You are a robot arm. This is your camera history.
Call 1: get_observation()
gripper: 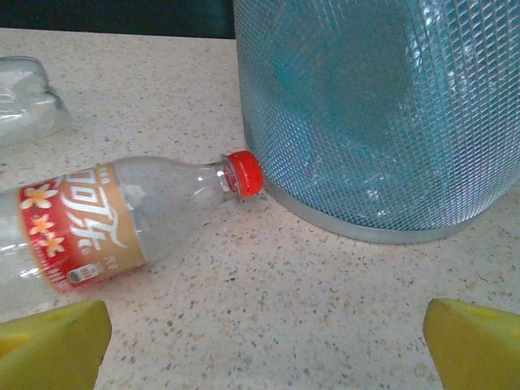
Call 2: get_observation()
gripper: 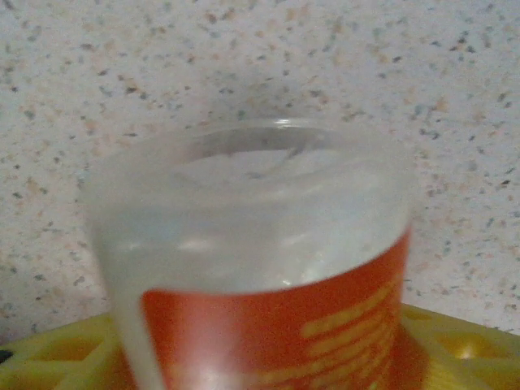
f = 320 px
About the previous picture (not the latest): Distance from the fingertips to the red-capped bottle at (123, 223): 9.7 centimetres.
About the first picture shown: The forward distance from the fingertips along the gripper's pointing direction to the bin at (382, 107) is 9.0 centimetres.
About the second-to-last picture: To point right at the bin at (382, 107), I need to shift 5.7 centimetres to the right and 4.4 centimetres up.
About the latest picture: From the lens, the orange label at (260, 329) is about 5.3 centimetres away.
